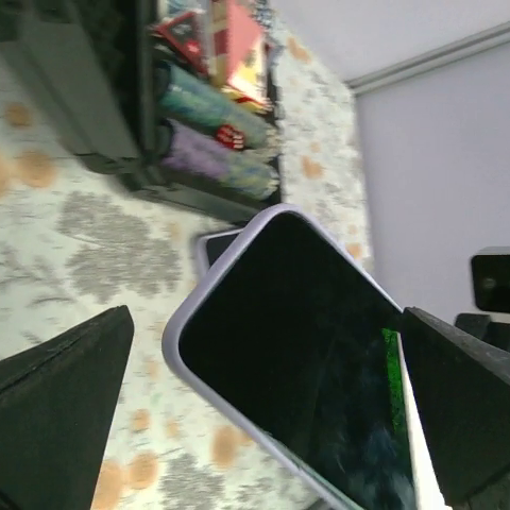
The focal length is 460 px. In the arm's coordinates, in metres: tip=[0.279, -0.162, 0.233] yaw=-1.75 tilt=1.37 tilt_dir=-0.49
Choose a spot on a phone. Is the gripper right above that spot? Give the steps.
Phone: at (283, 339)
Spot straight below the gripper: (248, 319)
Error right in the picture: about 0.012 m
Error up in the picture: about -0.005 m
Picture right, in the arm's axes = (cos(yaw), sin(yaw)) = (cos(-1.75), sin(-1.75)) = (-0.178, -0.984)
Picture up, in the arm's axes = (-sin(yaw), cos(yaw)) = (0.984, -0.178)
Move = error right * picture right + error up * picture up = 0.012 * (-0.178, -0.984) + (-0.005) * (0.984, -0.178) = (-0.007, -0.011) m
Goal = tip + move = (0.279, -0.162) + (-0.007, -0.011) = (0.272, -0.173) m
Length of the move = sqrt((-0.007)^2 + (-0.011)^2) = 0.013 m
Lined up (within 0.02 m)? 0.013 < 0.02, so yes
